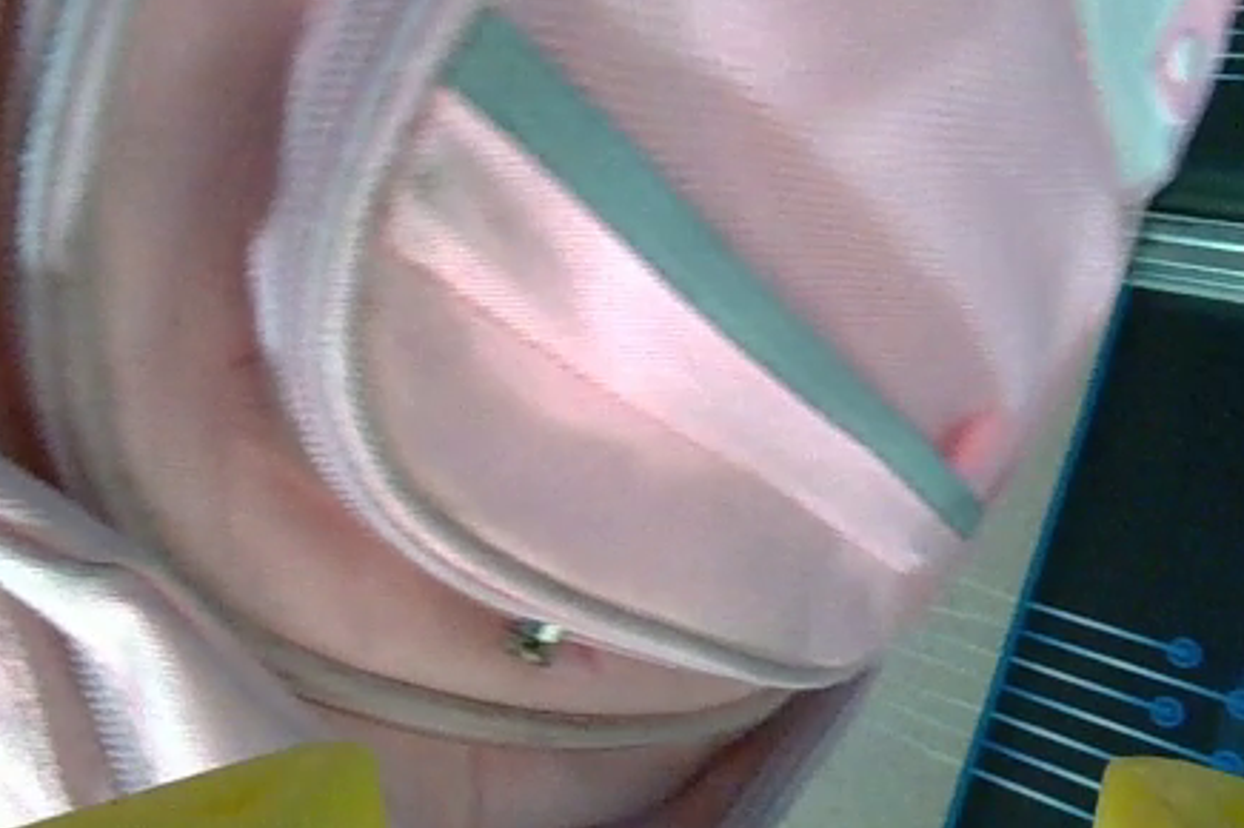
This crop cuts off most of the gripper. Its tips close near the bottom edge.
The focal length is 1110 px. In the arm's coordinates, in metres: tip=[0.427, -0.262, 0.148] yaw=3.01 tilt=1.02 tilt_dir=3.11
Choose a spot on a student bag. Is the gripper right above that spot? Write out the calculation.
Student bag: at (666, 292)
Where the gripper would land: (149, 544)
Error right in the picture ≈ 0.059 m
Error up in the picture ≈ 0.023 m
Picture right, in the arm's axes = (cos(yaw), sin(yaw)) = (cos(3.01), sin(3.01)) = (-0.991, 0.131)
Picture up, in the arm's axes = (-sin(yaw), cos(yaw)) = (-0.131, -0.991)
Move = error right · picture right + error up · picture up = 0.059 · (-0.991, 0.131) + 0.023 · (-0.131, -0.991) = (-0.061, -0.015) m
New position = tip + move = (0.427, -0.262) + (-0.061, -0.015) = (0.366, -0.277) m
Distance to move = √((-0.061)² + (-0.015)²) = 0.063 m
Lined up (within 0.02 m)? 0.063 ≥ 0.02, so no
